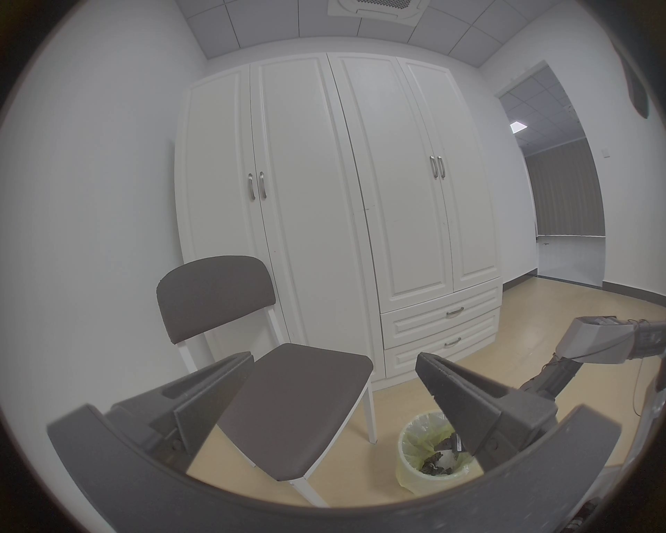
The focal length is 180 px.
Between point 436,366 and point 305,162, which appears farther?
point 305,162

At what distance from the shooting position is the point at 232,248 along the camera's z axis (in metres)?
0.659

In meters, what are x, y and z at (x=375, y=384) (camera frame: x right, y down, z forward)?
(0.216, 0.597, 0.803)

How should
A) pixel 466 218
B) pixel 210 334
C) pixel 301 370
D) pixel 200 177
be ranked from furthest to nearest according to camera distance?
1. pixel 466 218
2. pixel 210 334
3. pixel 200 177
4. pixel 301 370

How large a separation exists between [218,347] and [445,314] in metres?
1.091

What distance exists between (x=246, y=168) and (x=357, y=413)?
1.178m

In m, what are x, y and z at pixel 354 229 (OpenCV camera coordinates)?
(0.087, -0.148, 0.699)

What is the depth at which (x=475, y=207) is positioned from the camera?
74.4 cm

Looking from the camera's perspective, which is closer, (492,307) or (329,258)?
(329,258)

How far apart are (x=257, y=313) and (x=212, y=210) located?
0.464m

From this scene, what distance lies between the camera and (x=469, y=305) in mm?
794

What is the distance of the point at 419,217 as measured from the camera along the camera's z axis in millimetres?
721

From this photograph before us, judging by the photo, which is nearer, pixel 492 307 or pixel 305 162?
pixel 305 162

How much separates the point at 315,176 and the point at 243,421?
2.619 feet

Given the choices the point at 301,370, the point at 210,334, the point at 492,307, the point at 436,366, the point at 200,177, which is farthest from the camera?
the point at 492,307

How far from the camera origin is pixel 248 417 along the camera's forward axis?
30.7cm

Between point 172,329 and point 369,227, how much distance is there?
736mm

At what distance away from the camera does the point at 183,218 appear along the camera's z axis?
0.621 meters

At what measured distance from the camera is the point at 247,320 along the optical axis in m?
0.693

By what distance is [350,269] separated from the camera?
715 millimetres

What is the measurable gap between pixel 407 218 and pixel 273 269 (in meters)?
0.592

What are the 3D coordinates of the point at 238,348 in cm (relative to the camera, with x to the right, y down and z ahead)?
(-41.9, 36.2, 70.6)

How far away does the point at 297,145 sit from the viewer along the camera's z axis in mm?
636
